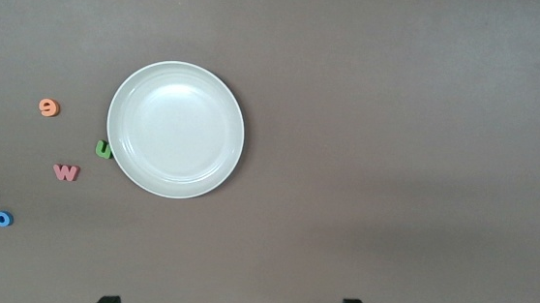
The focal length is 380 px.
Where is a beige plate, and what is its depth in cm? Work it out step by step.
Position in the image: (175, 73)
Edges: (106, 129), (244, 129)
Size in the image = 244 - 106 = 138 px
True size ≈ 19.9 cm
Depth = focal length × true size / size in the image = 380 × 19.9 / 138 = 54.8 cm
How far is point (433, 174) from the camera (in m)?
0.567
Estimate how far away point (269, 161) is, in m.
0.569
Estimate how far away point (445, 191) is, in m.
0.572
